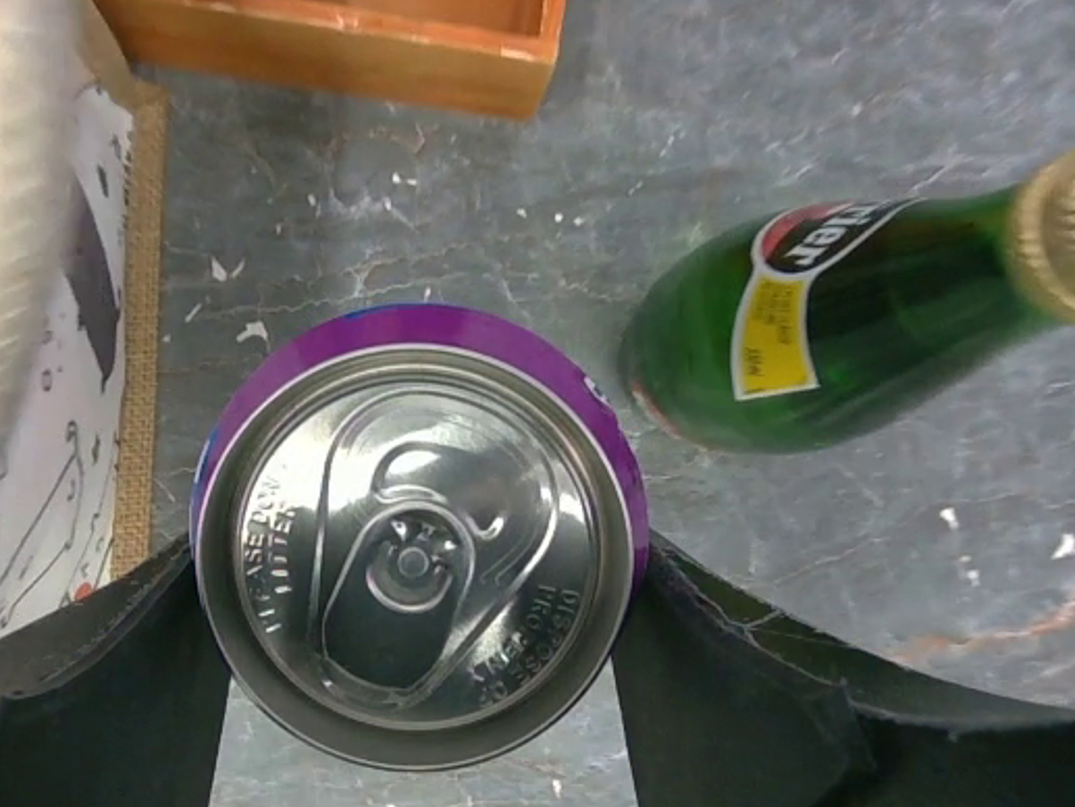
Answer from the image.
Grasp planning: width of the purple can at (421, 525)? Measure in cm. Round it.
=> about 6cm
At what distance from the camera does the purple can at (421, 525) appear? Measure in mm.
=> about 106mm
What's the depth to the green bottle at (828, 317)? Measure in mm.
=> about 170mm
